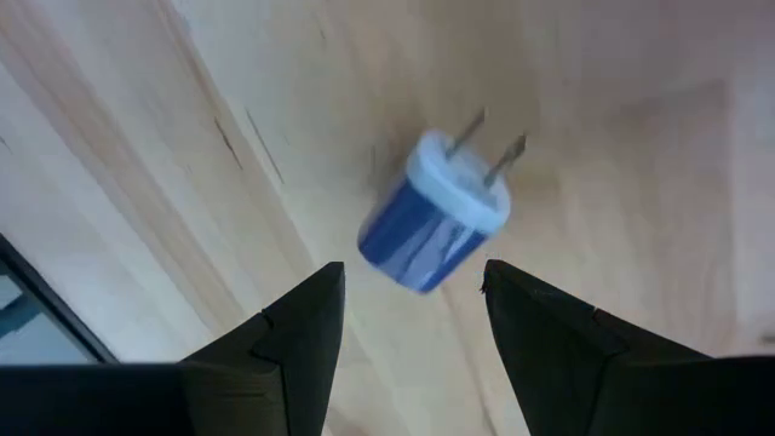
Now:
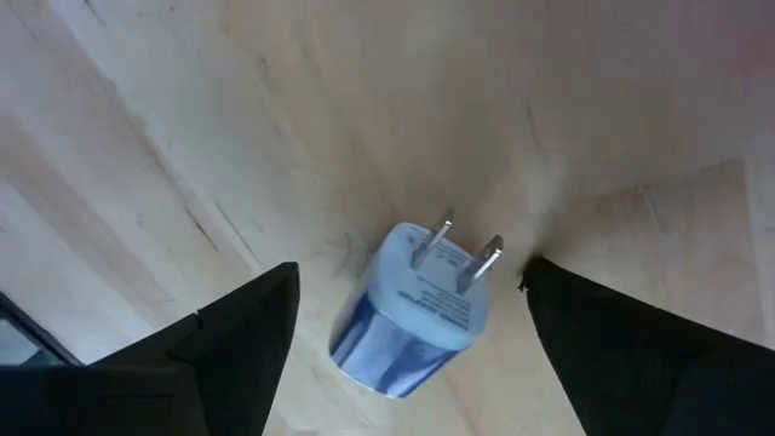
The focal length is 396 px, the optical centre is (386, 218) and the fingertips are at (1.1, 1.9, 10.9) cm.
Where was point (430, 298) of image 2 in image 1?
[464, 185]
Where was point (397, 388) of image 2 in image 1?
[422, 281]
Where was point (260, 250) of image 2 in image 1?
[282, 162]
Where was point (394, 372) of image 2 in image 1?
[421, 261]
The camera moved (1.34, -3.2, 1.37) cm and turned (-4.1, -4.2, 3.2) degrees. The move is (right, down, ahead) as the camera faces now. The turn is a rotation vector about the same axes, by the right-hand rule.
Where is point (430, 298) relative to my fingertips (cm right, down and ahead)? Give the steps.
Match in image 1: (464, 185)
Lens distortion: small
With the camera's turn undone = (464, 185) rotated by (4.1, 4.2, -3.2) degrees = (493, 150)
Shift in y = 150 - 298 = -148 px
Pixels from centre = 150 - 218 = -68 px
Depth = (focal length · move down - pixels from centre · move ahead) / shift = (396 · (-3.2) - (-68) · 1.37) / (-148) = (-1267.2 - (-93.16)) / (-148) = -1174.04 / (-148) = 7.9 cm
Right of the camera = (x - centre x) · depth / focal length = (430 - 386) · 7.9 / 396 = 0.9 cm
Down from the camera = (y - centre y) · depth / focal length = (298 - 218) · 7.9 / 396 = 1.6 cm
Offset = (right, down, depth) - fingertips = (0.9, 1.6, 7.9) - (1.1, 1.9, 10.9) = (-0.2, -0.3, -3.0) cm
Between the fingers? maybe
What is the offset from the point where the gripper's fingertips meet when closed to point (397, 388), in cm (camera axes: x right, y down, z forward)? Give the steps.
Match in image 1: (422, 281)
Lens distortion: small
With the camera's turn undone = (422, 281) rotated by (4.1, 4.2, -3.2) degrees = (454, 250)
Shift in y = 250 - 388 = -138 px
Pixels from centre = 250 - 218 = 32 px
Depth = (focal length · move down - pixels from centre · move ahead) / shift = (396 · (-3.2) - 32 · 1.37) / (-138) = (-1267.2 - 43.84) / (-138) = -1311.04 / (-138) = 9.5 cm
Right of the camera = (x - centre x) · depth / focal length = (397 - 386) · 9.5 / 396 = 0.3 cm
Down from the camera = (y - centre y) · depth / focal length = (388 - 218) · 9.5 / 396 = 4.1 cm
Offset = (right, down, depth) - fingertips = (0.3, 4.1, 9.5) - (1.1, 1.9, 10.9) = (-0.8, 2.2, -1.4) cm
Between the fingers? maybe
